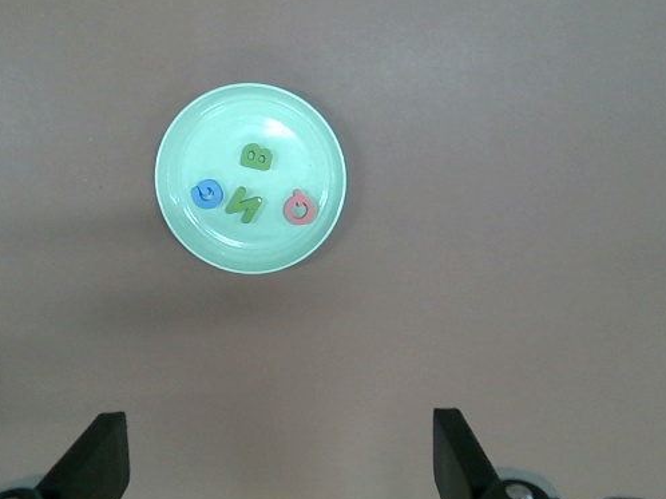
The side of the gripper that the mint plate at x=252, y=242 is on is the left.
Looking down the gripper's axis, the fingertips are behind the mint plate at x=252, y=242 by 0.408 metres.
